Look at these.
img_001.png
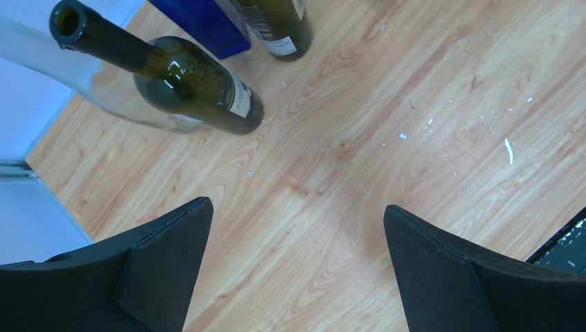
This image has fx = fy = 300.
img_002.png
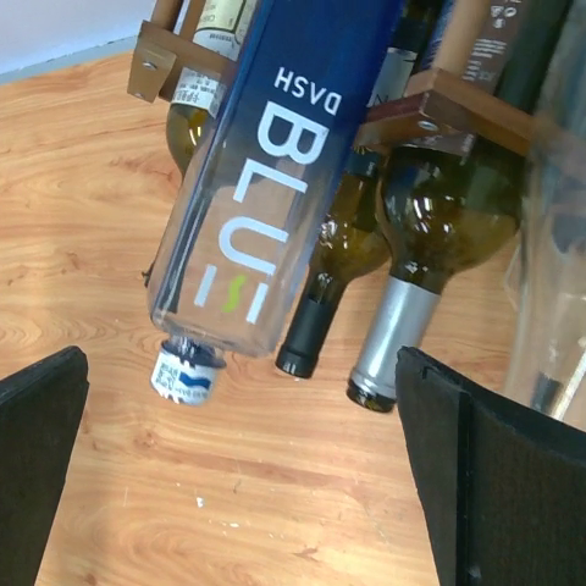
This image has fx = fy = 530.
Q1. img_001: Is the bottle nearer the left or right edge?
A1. left

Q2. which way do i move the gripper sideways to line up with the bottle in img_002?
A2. right

